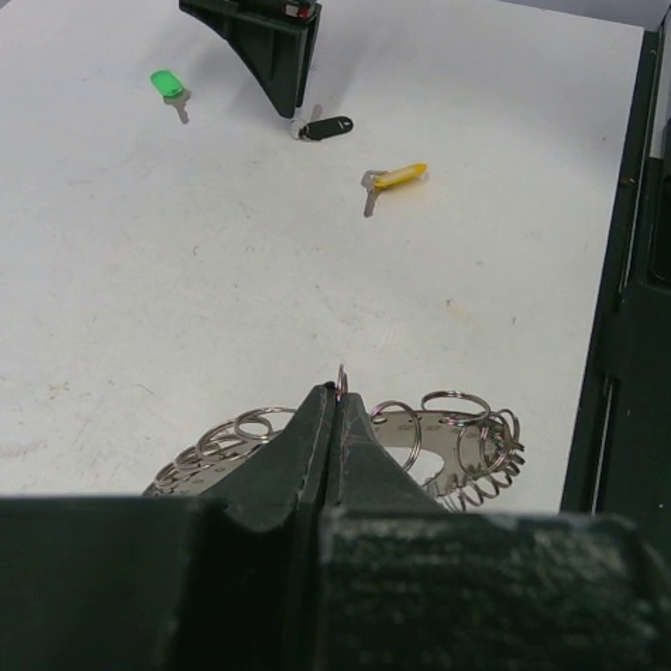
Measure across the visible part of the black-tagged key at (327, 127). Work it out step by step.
Real span ≈ 5.1 cm
Edge pixels: (299, 134), (351, 122)
Span in the image = √((351 - 299)² + (134 - 122)²) = 53 px
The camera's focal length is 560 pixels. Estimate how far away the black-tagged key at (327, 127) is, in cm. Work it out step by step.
Depth = focal length × real span / span in the image = 560 × 5.1 / 53 = 53.9 cm
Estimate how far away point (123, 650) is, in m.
0.029
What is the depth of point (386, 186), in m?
0.481
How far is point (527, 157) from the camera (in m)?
0.499
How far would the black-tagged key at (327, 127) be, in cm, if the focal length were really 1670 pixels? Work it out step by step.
Depth = focal length × real span / span in the image = 1670 × 5.1 / 53 = 160.7 cm
